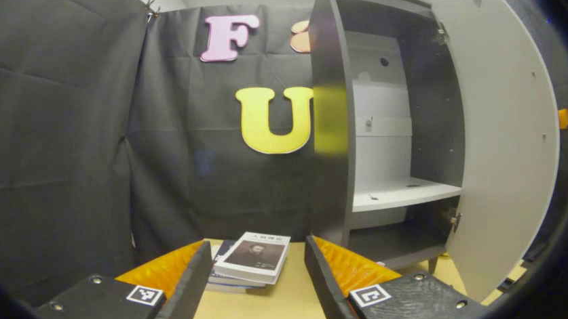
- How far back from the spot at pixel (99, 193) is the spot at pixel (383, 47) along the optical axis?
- The spot at pixel (383, 47) is farther by 0.109 m.
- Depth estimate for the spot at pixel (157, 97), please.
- Roughly 0.858 m from the viewpoint.
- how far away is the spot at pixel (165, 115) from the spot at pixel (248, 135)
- Just about 0.408 m.
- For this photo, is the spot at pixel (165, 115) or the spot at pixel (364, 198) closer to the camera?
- the spot at pixel (364, 198)
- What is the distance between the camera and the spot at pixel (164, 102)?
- The spot at pixel (164, 102) sits about 0.868 m away.
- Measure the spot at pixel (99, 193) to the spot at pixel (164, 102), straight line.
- They're about 0.563 m apart.
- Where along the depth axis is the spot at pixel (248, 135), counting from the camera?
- The depth is 0.939 m.
